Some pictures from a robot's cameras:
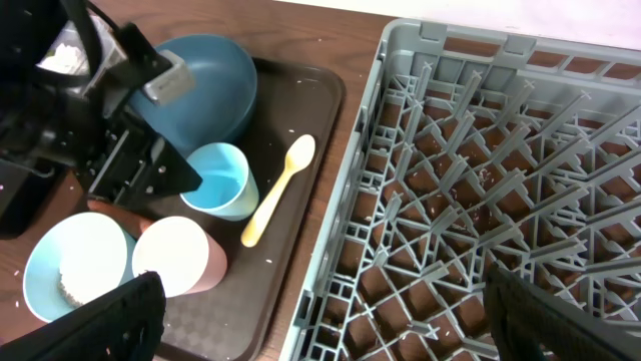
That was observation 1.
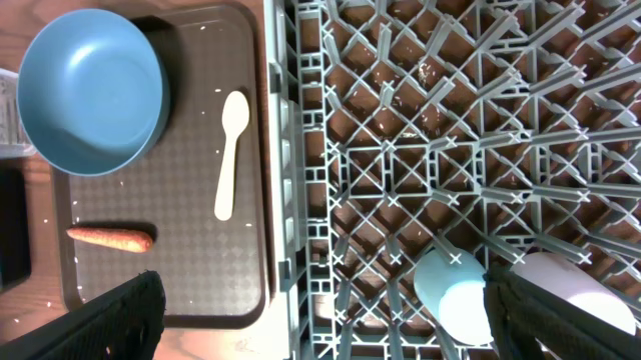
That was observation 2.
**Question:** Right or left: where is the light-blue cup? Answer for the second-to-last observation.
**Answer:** Left

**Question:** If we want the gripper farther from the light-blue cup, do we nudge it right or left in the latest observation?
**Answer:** Left

